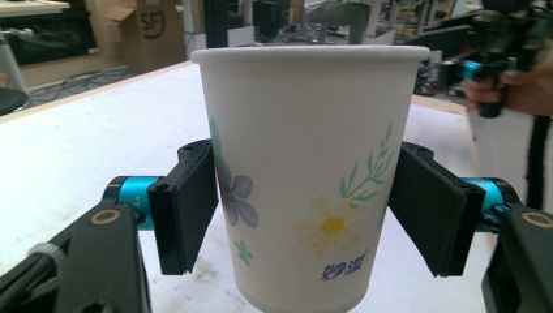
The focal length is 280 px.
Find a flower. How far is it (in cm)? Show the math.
Position in the image: (328, 232)
Opposite edges: (295, 226), (356, 226)
Apparent size = 356 - 295 = 61 px
True size: about 1.9 cm
Depth = focal length * true size / apparent size = 280 * 1.9 / 61 = 8.7 cm
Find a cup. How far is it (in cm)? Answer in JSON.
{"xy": [308, 103], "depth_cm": 6.7}
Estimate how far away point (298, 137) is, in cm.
7.1
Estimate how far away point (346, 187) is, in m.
0.078
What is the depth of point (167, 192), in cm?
6.9
